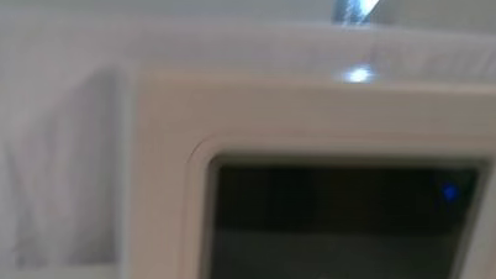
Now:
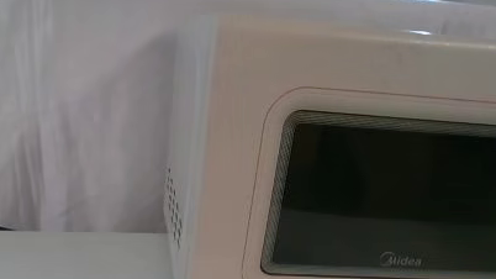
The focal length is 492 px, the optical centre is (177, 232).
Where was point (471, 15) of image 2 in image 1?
[397, 39]
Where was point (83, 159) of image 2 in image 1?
[30, 195]
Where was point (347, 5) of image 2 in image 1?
[279, 35]
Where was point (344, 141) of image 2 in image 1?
[267, 180]
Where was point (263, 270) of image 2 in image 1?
out of view
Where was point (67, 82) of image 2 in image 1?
[9, 120]
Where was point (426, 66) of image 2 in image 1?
[337, 106]
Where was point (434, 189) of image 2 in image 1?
[357, 218]
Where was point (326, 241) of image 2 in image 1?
[259, 274]
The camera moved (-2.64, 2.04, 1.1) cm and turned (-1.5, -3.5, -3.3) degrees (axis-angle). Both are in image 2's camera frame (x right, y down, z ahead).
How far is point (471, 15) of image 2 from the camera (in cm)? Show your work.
Match in image 1: (397, 39)
Lens distortion: too large to triangulate
Estimated depth ~ 64.4 cm
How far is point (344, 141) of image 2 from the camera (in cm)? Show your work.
Match in image 1: (267, 180)
Lens distortion: small
Without the rotation = (267, 180) rotated by (1.5, 3.5, 3.3) degrees = (302, 172)
Disparity in x = 302 - 344 = -42 px
Pixels from centre = 302 - 177 = 125 px
Depth = (focal length * move right - pixels from centre * move ahead) / disparity = (492 * (-2.64) - 125 * 1.1) / (-42) = (-1298.88 - 137.5) / (-42) = -1436.38 / (-42) = 34.2 cm
